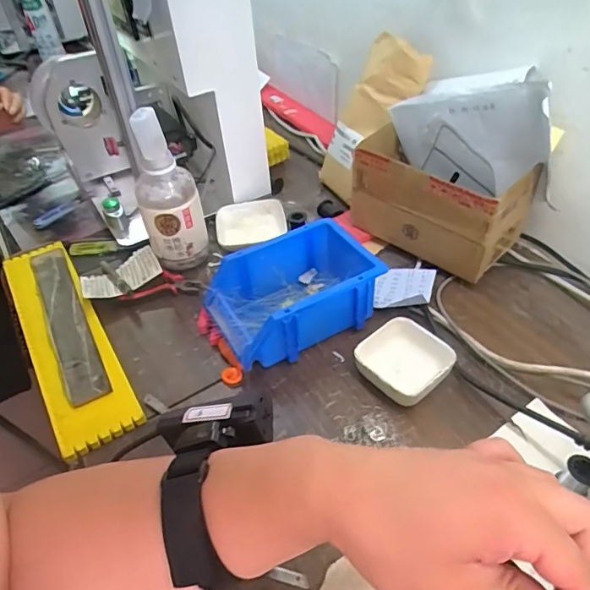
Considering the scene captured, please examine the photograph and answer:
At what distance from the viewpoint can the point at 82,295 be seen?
615 mm

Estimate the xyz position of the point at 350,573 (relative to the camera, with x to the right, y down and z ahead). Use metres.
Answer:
(0.043, 0.217, 0.375)

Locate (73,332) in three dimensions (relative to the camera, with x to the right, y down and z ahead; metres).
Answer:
(-0.264, 0.045, 0.575)

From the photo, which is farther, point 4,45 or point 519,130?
point 4,45

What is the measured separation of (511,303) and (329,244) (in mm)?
232

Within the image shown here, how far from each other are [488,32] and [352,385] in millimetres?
444

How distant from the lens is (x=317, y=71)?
115.9 cm

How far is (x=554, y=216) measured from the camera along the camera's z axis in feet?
1.873

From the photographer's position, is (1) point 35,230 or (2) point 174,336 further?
(1) point 35,230

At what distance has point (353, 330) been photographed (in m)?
0.565

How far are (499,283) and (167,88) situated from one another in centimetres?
61.2

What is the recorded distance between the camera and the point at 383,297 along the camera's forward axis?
0.595 meters

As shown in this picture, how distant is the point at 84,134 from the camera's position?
0.765m

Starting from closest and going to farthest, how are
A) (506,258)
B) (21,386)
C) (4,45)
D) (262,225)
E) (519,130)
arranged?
(519,130), (506,258), (262,225), (21,386), (4,45)

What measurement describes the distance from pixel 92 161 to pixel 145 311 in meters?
0.326

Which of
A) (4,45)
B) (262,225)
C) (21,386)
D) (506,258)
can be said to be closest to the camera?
(506,258)

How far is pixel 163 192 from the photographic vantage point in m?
0.593

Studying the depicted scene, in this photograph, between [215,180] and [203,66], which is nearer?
[203,66]

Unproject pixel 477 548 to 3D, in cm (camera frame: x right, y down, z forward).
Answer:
(8.4, 11.7, 22.3)

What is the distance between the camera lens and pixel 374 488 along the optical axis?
23.5 centimetres

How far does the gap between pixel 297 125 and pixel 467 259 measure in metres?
0.610

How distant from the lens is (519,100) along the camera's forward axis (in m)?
0.517

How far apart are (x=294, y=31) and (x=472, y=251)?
0.693m
